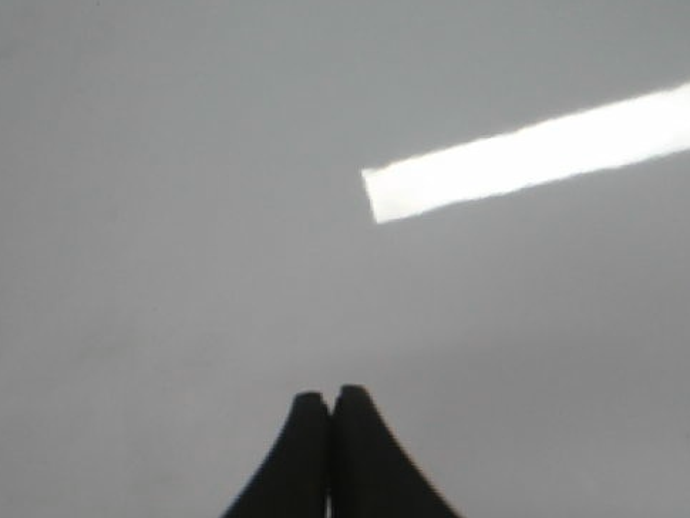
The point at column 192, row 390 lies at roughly 27.5 cm from the camera.
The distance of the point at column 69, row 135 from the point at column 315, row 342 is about 15.8 cm.
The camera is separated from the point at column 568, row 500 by 22.9 cm.
